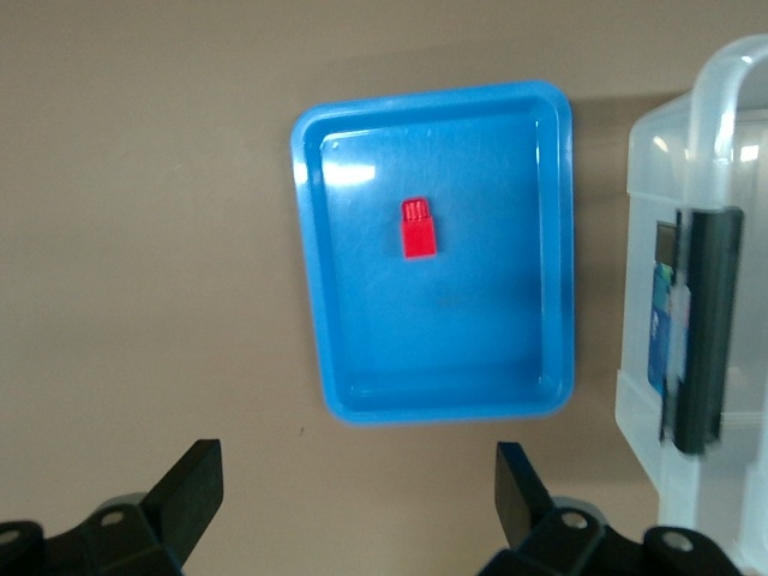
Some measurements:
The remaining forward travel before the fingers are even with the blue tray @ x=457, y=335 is 13.6in.
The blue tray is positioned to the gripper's right.
